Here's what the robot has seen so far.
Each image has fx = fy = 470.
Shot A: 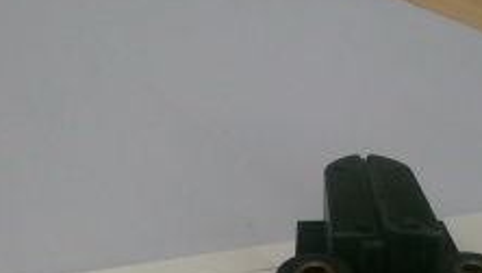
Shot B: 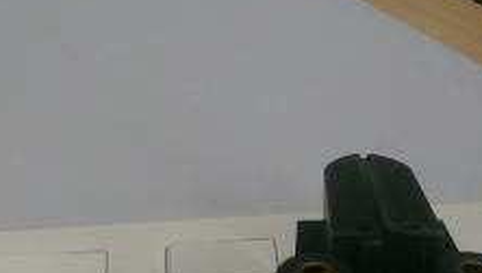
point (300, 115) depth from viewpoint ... 0.20m
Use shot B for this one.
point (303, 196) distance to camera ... 0.18m
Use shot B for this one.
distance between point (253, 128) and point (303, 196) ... 0.04m
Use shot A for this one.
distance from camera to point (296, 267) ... 0.07m
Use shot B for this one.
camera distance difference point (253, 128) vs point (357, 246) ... 0.12m
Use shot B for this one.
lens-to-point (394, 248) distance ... 0.07m
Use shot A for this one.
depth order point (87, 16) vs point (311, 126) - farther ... point (87, 16)
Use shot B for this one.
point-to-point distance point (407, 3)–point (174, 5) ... 0.16m
